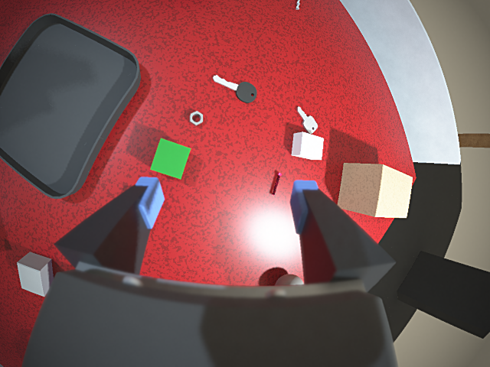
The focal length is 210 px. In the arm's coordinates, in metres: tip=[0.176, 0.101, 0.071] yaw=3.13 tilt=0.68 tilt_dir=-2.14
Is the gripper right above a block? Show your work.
Block: pixel (170, 158)
Spot straight below the gripper: (189, 175)
Error right in the image ~ -0.020 m
Error up in the image ~ 0.017 m
Image right, in the arm's axes = (cos(yaw), sin(yaw)) = (cos(3.13), sin(3.13)) = (-1.000, 0.012)
Image up, in the arm's axes = (-sin(yaw), cos(yaw)) = (-0.012, -1.000)
Move = error right * image right + error up * image up = -0.020 * (-1.000, 0.012) + 0.017 * (-0.012, -1.000) = (0.020, -0.017) m
Goal = tip + move = (0.176, 0.101) + (0.020, -0.017) = (0.196, 0.084) m
Distance to move = sqrt(0.020**2 + (-0.017)**2) = 0.026 m
Lined up (within 0.02 m)? 0.026 >= 0.02, so no
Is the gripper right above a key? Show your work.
Key: pixel (240, 89)
Spot straight below the gripper: (189, 175)
Error right in the image ~ 0.052 m
Error up in the image ~ 0.096 m
Image right, in the arm's axes = (cos(yaw), sin(yaw)) = (cos(3.13), sin(3.13)) = (-1.000, 0.012)
Image up, in the arm's axes = (-sin(yaw), cos(yaw)) = (-0.012, -1.000)
Move = error right * image right + error up * image up = 0.052 * (-1.000, 0.012) + 0.096 * (-0.012, -1.000) = (-0.053, -0.095) m
Goal = tip + move = (0.176, 0.101) + (-0.053, -0.095) = (0.123, 0.006) m
Distance to move = sqrt((-0.053)**2 + (-0.095)**2) = 0.109 m
Lined up (within 0.02 m)? 0.109 >= 0.02, so no
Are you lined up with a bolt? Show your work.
Bolt: pixel (276, 183)
Spot straight below the gripper: (189, 175)
Error right in the image ~ 0.099 m
Error up in the image ~ -0.009 m
Image right, in the arm's axes = (cos(yaw), sin(yaw)) = (cos(3.13), sin(3.13)) = (-1.000, 0.012)
Image up, in the arm's axes = (-sin(yaw), cos(yaw)) = (-0.012, -1.000)
Move = error right * image right + error up * image up = 0.099 * (-1.000, 0.012) + (-0.009) * (-0.012, -1.000) = (-0.099, 0.010) m
Goal = tip + move = (0.176, 0.101) + (-0.099, 0.010) = (0.077, 0.111) m
Distance to move = sqrt((-0.099)**2 + 0.010**2) = 0.100 m
Lined up (within 0.02 m)? 0.100 >= 0.02, so no
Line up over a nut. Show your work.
Nut: pixel (196, 114)
Spot straight below the gripper: (189, 175)
Error right in the image ~ 0.005 m
Error up in the image ~ 0.063 m
Image right, in the arm's axes = (cos(yaw), sin(yaw)) = (cos(3.13), sin(3.13)) = (-1.000, 0.012)
Image up, in the arm's axes = (-sin(yaw), cos(yaw)) = (-0.012, -1.000)
Move = error right * image right + error up * image up = 0.005 * (-1.000, 0.012) + 0.063 * (-0.012, -1.000) = (-0.006, -0.063) m
Goal = tip + move = (0.176, 0.101) + (-0.006, -0.063) = (0.170, 0.038) m
Distance to move = sqrt((-0.006)**2 + (-0.063)**2) = 0.063 m
Lined up before moving (within 0.02 m)? 0.063 >= 0.02, so no
